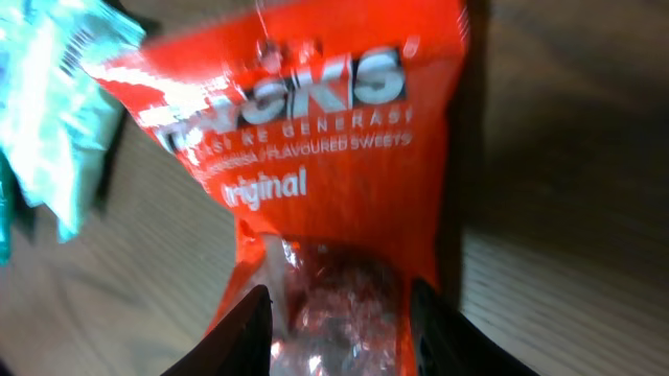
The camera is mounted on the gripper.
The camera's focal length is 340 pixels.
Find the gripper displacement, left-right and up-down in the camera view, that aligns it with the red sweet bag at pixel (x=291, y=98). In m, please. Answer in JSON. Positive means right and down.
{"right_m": -0.012, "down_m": -0.053}
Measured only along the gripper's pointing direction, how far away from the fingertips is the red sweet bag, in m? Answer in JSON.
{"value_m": 0.030}
